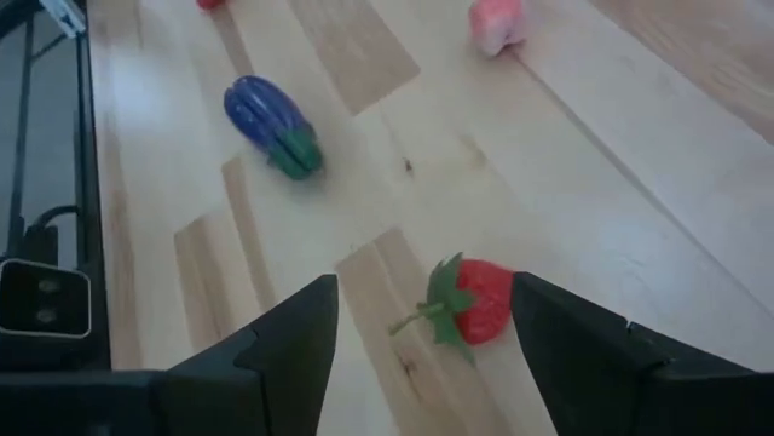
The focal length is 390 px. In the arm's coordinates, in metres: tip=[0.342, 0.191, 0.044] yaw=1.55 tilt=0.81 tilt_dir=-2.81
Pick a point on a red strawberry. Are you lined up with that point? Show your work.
Red strawberry: at (471, 304)
Spot straight below the gripper: (454, 310)
Error right in the picture: about 0.007 m
Error up in the picture: about 0.002 m
Picture right, in the arm's axes = (cos(yaw), sin(yaw)) = (cos(1.55), sin(1.55)) = (0.021, 1.000)
Picture up, in the arm's axes = (-sin(yaw), cos(yaw)) = (-1.000, 0.021)
Move = error right * picture right + error up * picture up = 0.007 * (0.021, 1.000) + 0.002 * (-1.000, 0.021) = (-0.002, 0.007) m
Target = tip + move = (0.342, 0.191) + (-0.002, 0.007) = (0.340, 0.198) m
Distance to move = sqrt((-0.002)^2 + 0.007^2) = 0.007 m
Lined up (within 0.02 m)? 0.007 < 0.02, so yes
